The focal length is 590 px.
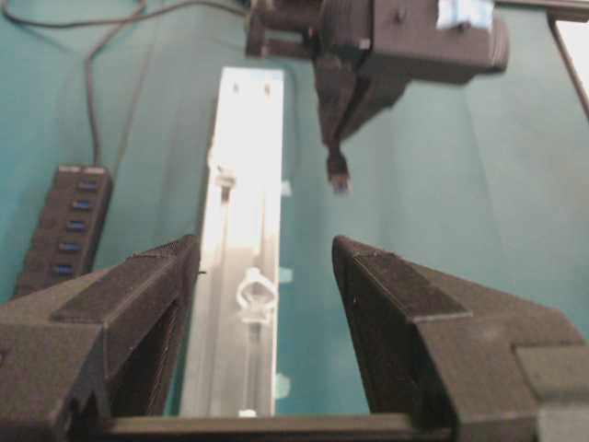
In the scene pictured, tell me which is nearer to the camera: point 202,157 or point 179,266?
point 179,266

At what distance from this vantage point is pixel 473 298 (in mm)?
105

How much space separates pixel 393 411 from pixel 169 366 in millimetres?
52

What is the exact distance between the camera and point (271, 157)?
52.0 centimetres

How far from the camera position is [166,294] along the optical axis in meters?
0.126

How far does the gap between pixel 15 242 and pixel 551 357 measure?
1.520 feet

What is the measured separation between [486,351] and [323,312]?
364 millimetres

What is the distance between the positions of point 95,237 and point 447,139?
34.4 centimetres

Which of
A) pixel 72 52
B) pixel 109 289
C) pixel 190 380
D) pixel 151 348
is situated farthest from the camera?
pixel 72 52

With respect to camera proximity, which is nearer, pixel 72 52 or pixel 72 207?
pixel 72 207

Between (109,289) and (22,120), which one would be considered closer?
(109,289)

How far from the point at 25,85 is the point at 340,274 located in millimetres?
534

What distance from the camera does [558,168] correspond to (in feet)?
1.852

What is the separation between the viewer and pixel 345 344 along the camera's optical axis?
434 mm

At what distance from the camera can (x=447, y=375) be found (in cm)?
8.8

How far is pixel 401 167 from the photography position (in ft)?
1.807

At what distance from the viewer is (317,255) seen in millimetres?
483

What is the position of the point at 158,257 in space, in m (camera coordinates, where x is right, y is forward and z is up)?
(-0.028, 0.133, -0.009)

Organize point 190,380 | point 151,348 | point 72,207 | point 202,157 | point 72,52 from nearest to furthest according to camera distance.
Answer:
point 151,348
point 190,380
point 72,207
point 202,157
point 72,52

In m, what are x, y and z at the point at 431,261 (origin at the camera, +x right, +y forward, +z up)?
(0.123, 0.486, -0.037)

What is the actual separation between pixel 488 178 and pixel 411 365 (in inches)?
19.02

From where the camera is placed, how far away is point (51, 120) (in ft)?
1.842

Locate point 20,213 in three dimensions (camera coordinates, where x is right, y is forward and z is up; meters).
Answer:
(-0.220, 0.491, 0.004)
